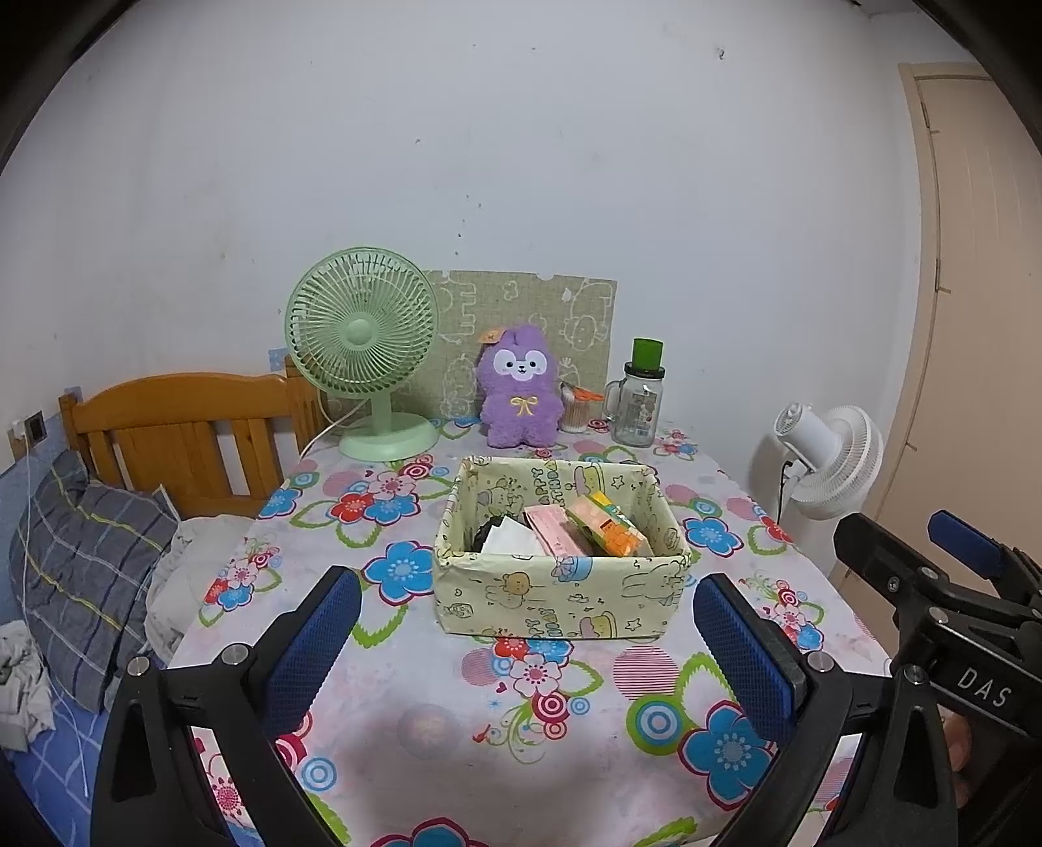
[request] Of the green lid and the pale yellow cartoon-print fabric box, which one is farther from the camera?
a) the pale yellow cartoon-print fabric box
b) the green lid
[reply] b)
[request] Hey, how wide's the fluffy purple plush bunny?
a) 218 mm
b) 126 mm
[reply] b)
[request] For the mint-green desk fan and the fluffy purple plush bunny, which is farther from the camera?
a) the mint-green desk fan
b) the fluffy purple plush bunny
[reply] b)
